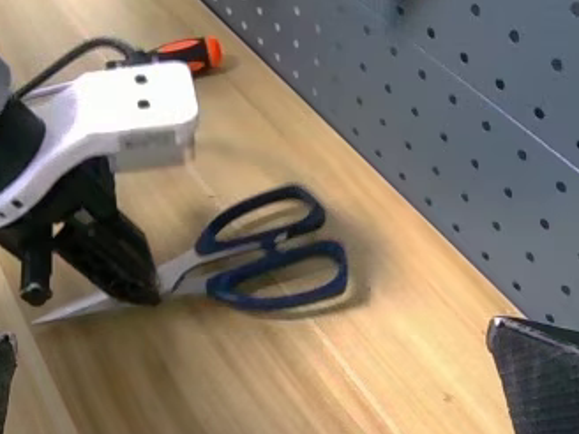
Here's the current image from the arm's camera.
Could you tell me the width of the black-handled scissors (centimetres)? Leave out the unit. 8.8
